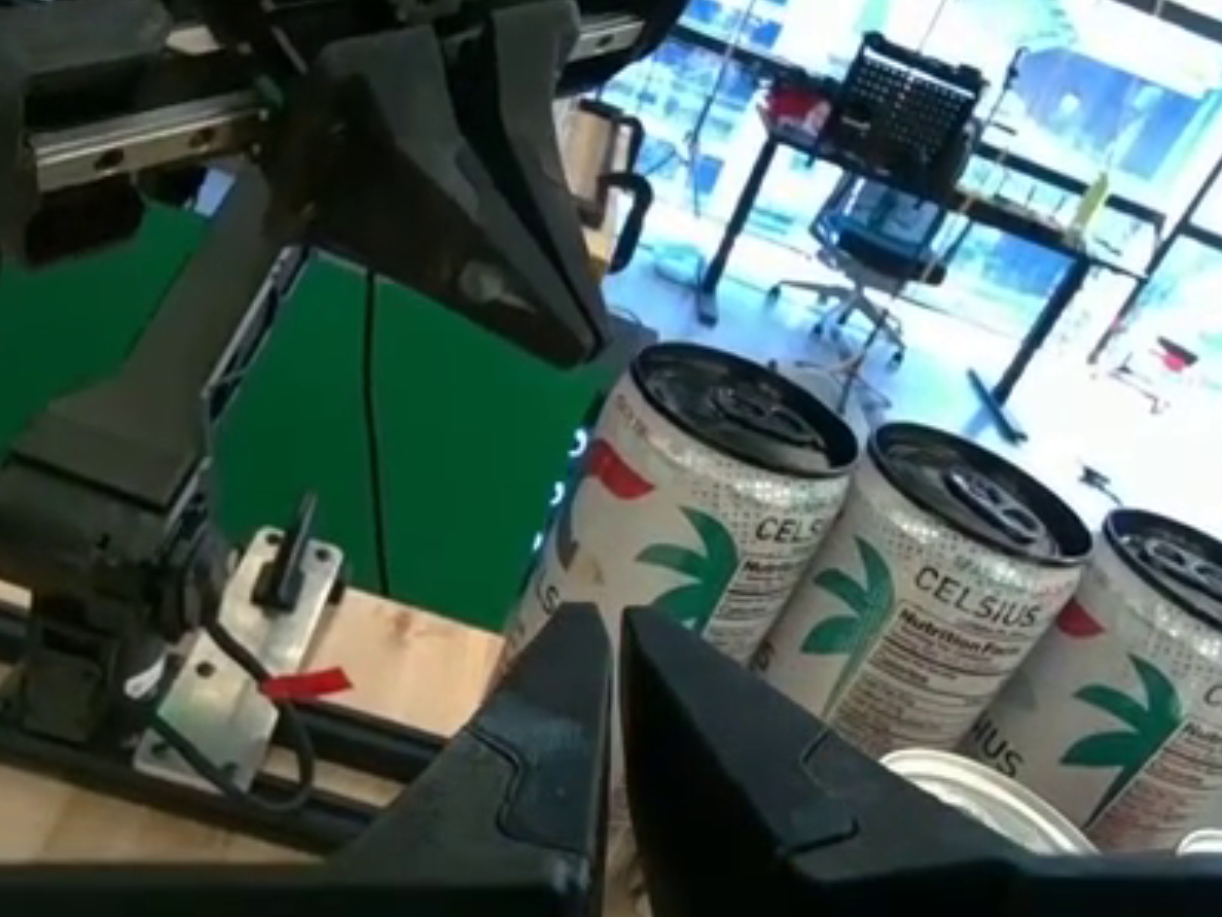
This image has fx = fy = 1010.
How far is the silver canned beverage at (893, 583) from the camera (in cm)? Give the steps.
True span ≈ 5.1 cm
Opposite edges: (821, 546), (1026, 653)
Span in the image = sqrt((1026 - 821)^2 + (653 - 546)^2) = 231 px
Depth = focal length * true span / span in the image = 1010 * 5.1 / 231 = 22.3 cm
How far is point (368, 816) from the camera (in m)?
0.451
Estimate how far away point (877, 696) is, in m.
0.219
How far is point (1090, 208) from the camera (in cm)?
370.1
